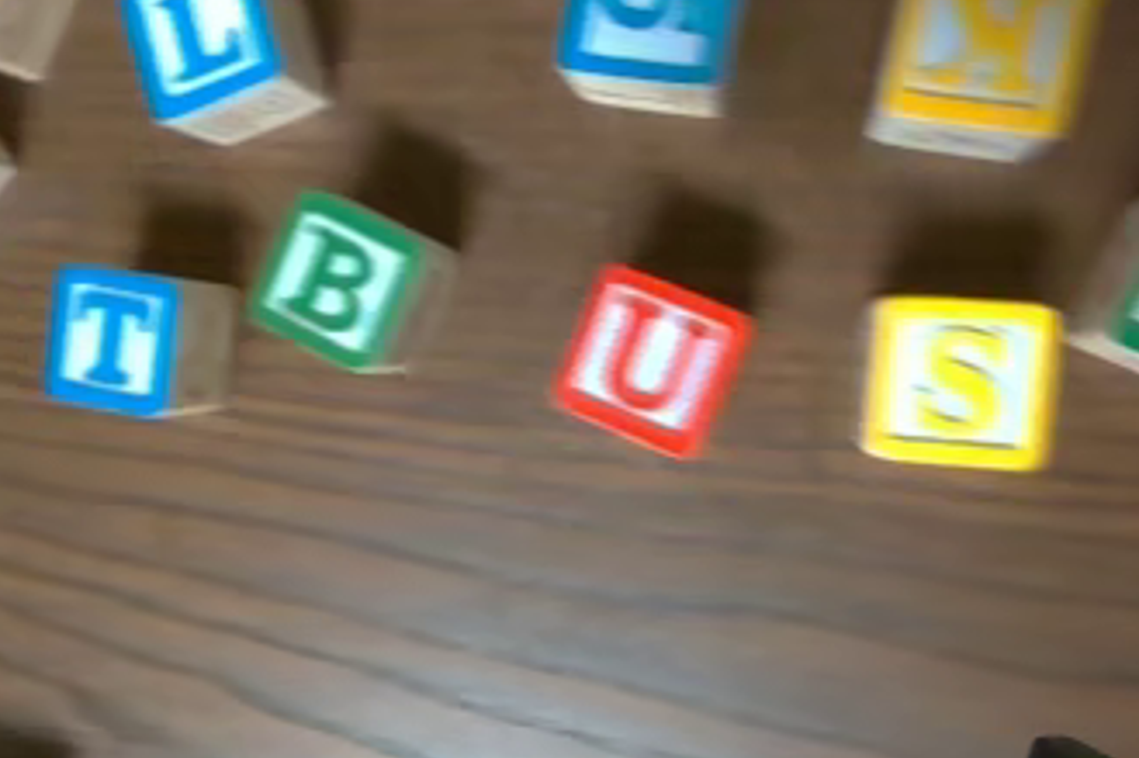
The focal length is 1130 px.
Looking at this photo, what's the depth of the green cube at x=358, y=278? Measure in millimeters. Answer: Estimated at 231 millimeters.
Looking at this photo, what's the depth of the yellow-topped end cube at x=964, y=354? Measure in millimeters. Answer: Estimated at 202 millimeters.
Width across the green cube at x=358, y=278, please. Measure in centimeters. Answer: Looks like 3.7 centimeters.
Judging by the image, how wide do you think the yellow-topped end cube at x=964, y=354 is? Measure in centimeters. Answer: About 3.1 centimeters, judging by the image.
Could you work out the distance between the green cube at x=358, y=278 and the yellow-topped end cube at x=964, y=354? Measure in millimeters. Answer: approx 117 millimeters
